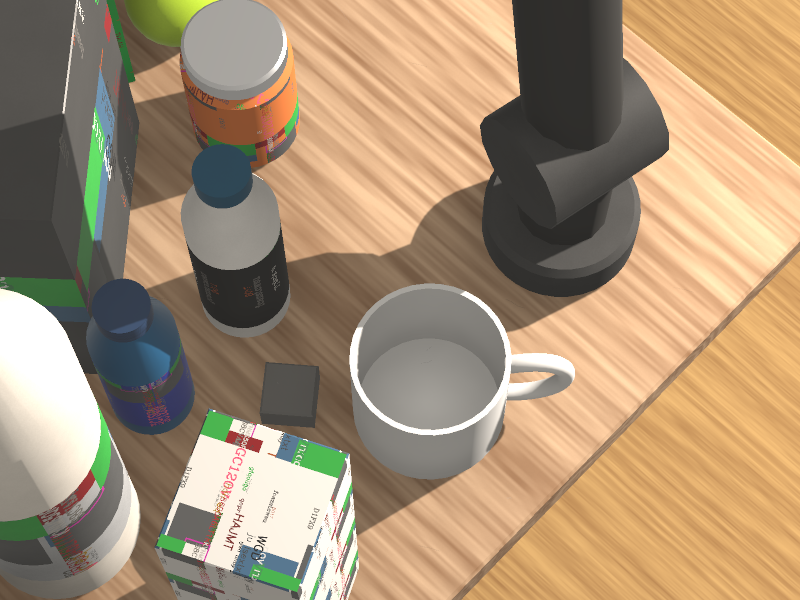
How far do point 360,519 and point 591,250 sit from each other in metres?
0.200

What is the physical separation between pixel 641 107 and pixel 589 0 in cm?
12.2

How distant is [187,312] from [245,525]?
28.3 centimetres

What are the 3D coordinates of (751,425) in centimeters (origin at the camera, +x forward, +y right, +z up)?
(204.2, 36.4, -13.0)

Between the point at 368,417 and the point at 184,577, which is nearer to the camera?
the point at 184,577

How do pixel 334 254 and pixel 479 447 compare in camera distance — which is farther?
pixel 334 254

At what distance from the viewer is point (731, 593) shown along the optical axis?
6.480 ft

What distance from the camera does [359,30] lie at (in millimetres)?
1214

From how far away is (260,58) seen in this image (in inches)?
43.03

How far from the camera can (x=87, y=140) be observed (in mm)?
1018

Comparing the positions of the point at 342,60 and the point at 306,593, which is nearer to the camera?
the point at 306,593

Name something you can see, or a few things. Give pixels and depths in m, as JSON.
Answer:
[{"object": "block", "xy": [290, 394], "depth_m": 1.102}, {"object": "bottle", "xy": [235, 243], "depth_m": 1.023}]

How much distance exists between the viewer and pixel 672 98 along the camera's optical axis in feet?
3.921

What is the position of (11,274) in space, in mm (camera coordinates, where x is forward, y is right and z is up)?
(995, -196, 13)

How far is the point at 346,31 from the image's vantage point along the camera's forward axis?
1213 millimetres

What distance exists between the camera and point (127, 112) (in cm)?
114.3

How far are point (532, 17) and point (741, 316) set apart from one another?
1201mm

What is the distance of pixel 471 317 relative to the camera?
3.551ft
